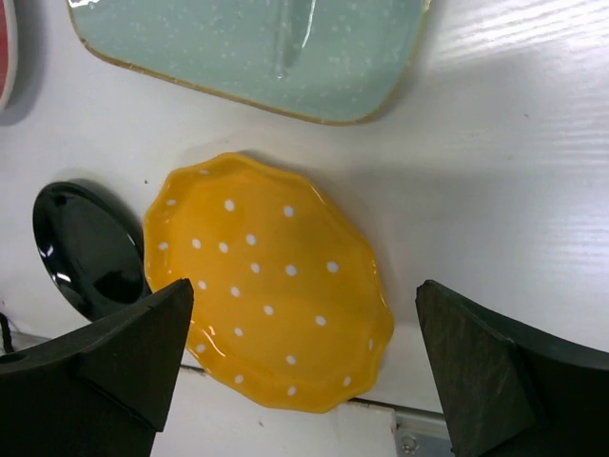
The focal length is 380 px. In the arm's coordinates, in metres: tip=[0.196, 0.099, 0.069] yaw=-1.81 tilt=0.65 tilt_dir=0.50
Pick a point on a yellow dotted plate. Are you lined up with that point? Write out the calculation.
Yellow dotted plate: at (292, 323)
Where the gripper would land if lowered vertically: (371, 220)
Error right in the picture ≈ -0.051 m
Error up in the picture ≈ -0.083 m
Picture right, in the arm's axes = (cos(yaw), sin(yaw)) = (cos(-1.81), sin(-1.81)) = (-0.237, -0.972)
Picture up, in the arm's axes = (-sin(yaw), cos(yaw)) = (0.972, -0.237)
Move = error right × picture right + error up × picture up = -0.051 × (-0.237, -0.972) + (-0.083) × (0.972, -0.237) = (-0.069, 0.069) m
Goal = tip + move = (0.196, 0.099) + (-0.069, 0.069) = (0.127, 0.168) m
Length of the move = √((-0.069)² + 0.069²) = 0.098 m
Lined up (within 0.02 m)? 0.098 ≥ 0.02, so no
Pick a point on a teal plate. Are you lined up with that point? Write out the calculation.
Teal plate: at (326, 61)
Where the gripper would land if lowered vertically: (371, 220)
Error right in the picture ≈ -0.023 m
Error up in the picture ≈ 0.085 m
Picture right, in the arm's axes = (cos(yaw), sin(yaw)) = (cos(-1.81), sin(-1.81)) = (-0.237, -0.972)
Picture up, in the arm's axes = (-sin(yaw), cos(yaw)) = (0.972, -0.237)
Move = error right × picture right + error up × picture up = -0.023 × (-0.237, -0.972) + 0.085 × (0.972, -0.237) = (0.088, 0.002) m
Goal = tip + move = (0.196, 0.099) + (0.088, 0.002) = (0.284, 0.101) m
Length of the move = √(0.088² + 0.002²) = 0.088 m
Lined up (within 0.02 m)? 0.088 ≥ 0.02, so no
